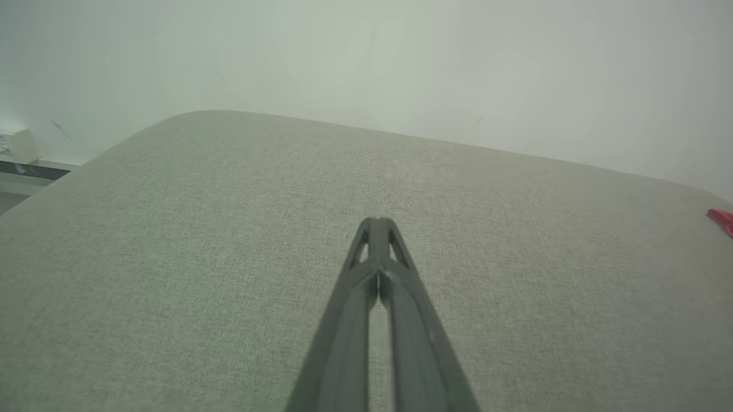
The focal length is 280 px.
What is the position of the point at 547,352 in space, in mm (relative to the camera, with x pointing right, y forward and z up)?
(121, 180, -104)

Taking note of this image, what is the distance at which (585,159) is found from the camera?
0.66 meters

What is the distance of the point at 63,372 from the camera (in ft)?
0.45

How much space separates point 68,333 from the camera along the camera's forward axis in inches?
5.94

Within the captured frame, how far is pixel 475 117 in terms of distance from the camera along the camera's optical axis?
618 mm

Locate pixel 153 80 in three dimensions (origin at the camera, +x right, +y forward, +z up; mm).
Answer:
(-465, 591, 255)

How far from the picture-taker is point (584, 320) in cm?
20.1

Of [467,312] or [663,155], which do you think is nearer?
[467,312]

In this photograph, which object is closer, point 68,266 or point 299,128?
point 68,266

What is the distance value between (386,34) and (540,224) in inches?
17.73

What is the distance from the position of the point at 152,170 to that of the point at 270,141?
13.3cm

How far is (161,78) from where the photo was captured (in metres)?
0.59

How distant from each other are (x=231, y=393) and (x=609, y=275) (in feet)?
0.99

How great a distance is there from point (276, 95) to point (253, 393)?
1.899ft

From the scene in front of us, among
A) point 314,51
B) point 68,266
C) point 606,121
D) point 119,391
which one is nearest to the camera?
point 119,391

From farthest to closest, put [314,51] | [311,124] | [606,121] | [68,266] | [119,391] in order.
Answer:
[606,121] → [314,51] → [311,124] → [68,266] → [119,391]

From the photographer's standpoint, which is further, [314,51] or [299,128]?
[314,51]

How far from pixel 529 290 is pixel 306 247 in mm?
176

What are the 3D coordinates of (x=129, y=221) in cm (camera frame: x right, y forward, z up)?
(-19.5, 22.4, -2.0)

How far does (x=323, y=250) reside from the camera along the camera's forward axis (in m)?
0.22

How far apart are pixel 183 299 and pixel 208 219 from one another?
75 millimetres

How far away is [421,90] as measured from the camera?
0.59 meters

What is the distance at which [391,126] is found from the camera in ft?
2.08
